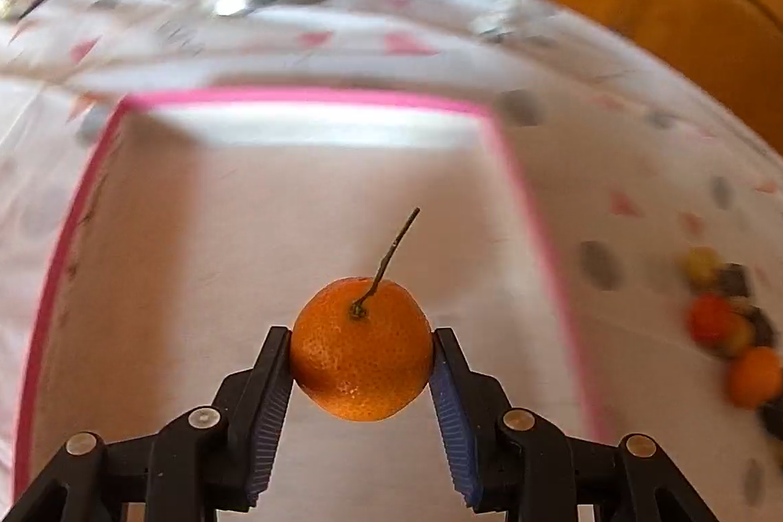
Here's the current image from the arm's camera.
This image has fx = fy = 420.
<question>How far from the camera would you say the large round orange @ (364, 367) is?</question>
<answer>0.094 m.</answer>
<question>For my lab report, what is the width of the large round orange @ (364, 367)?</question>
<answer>0.036 m.</answer>
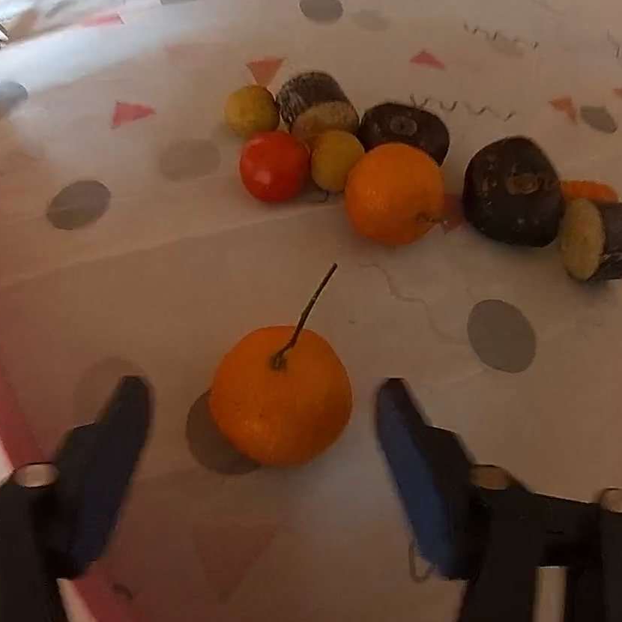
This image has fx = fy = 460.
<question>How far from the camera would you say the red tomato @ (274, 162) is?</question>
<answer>0.182 m.</answer>
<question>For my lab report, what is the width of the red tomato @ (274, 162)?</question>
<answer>0.028 m.</answer>
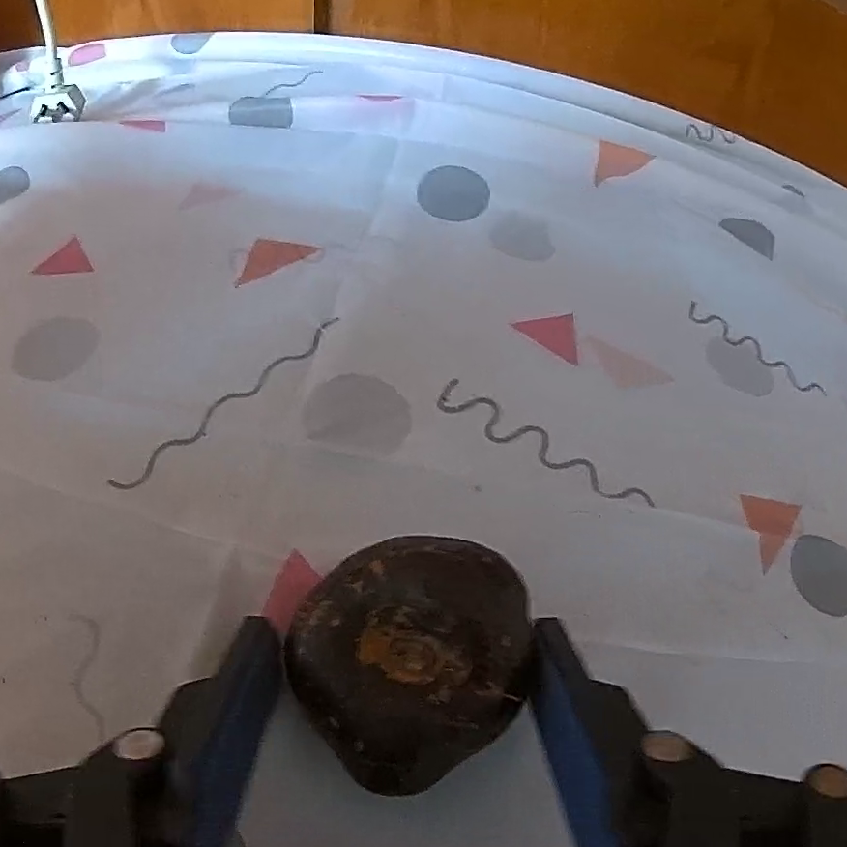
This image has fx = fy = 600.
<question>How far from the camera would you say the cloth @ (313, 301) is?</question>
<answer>0.192 m.</answer>
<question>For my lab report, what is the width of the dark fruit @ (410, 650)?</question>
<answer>0.048 m.</answer>
